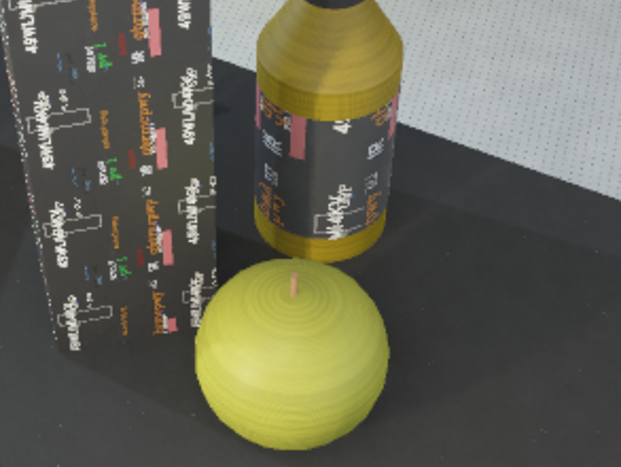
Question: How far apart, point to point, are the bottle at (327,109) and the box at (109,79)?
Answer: 10.7 cm

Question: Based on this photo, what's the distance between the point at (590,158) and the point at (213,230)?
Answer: 162.0 cm

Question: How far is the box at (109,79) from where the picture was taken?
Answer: 46.0 cm

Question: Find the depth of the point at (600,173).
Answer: 205.2 cm

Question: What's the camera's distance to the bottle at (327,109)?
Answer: 53.4 cm

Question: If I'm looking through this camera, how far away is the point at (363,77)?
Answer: 53.0 cm

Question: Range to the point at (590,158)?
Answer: 207.5 cm

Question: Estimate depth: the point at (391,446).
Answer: 52.7 cm

